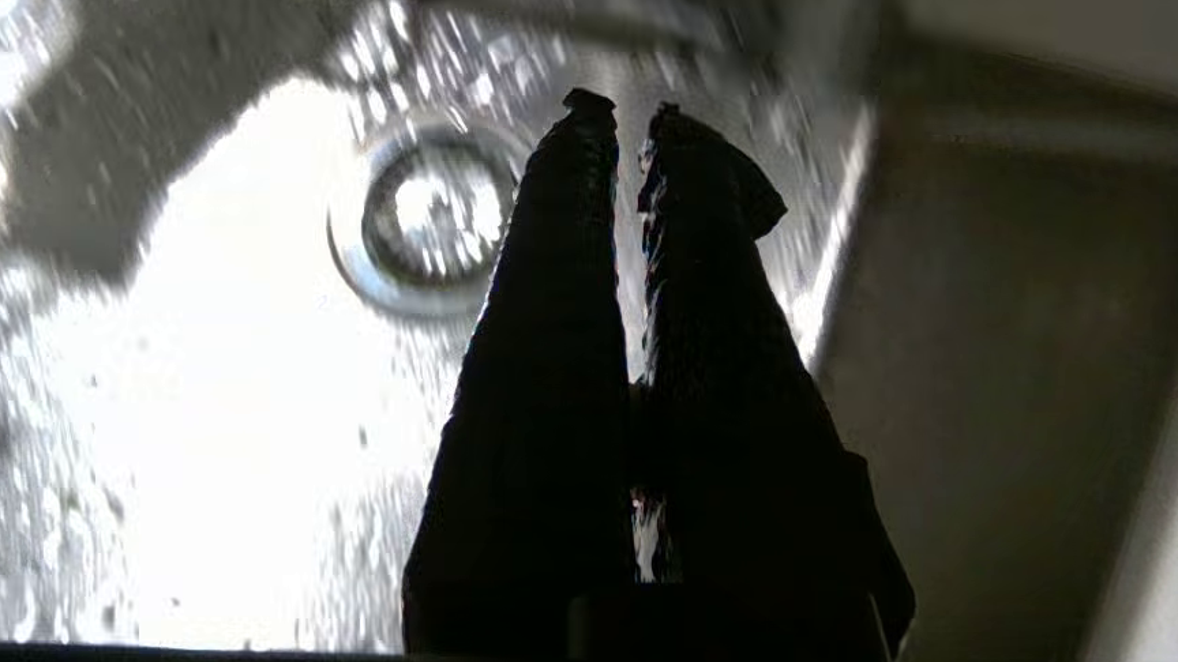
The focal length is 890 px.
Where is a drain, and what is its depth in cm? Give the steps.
Location: (426, 202)
Edge pixels: (388, 310), (451, 119)
Size in the image = √((451 - 388)² + (310 - 119)²) = 201 px
True size ≈ 10.8 cm
Distance from the camera = focal length · true size / size in the image = 890 · 10.8 / 201 = 47.8 cm
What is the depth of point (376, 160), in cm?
45.9
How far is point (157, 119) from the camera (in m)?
0.43
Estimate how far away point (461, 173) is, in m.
0.47
